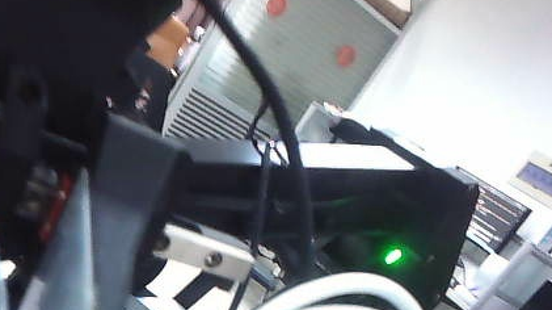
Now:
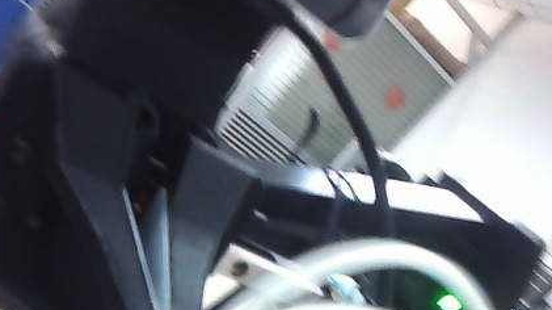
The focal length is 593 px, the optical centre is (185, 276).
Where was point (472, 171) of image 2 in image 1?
[429, 118]
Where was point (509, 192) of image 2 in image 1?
[468, 133]
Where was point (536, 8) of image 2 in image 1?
out of view
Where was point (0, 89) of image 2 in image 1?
moved
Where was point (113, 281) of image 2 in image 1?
moved
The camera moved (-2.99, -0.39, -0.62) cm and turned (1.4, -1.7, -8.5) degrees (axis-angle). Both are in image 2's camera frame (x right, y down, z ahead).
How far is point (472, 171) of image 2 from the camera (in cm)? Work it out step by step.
In image 1: (429, 118)
Lens distortion: small
Without the rotation = (429, 118) rotated by (-1.4, 1.7, 8.5) degrees = (468, 171)
Shift in x = 468 - 472 = -4 px, too small to triangulate
Estimated depth ≈ 476.5 cm
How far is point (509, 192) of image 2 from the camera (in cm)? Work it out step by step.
In image 1: (468, 133)
Lens distortion: small
Without the rotation = (468, 133) rotated by (-1.4, 1.7, 8.5) degrees = (506, 191)
Shift in x = 506 - 509 = -3 px, too small to triangulate
Estimated depth ≈ 443.2 cm
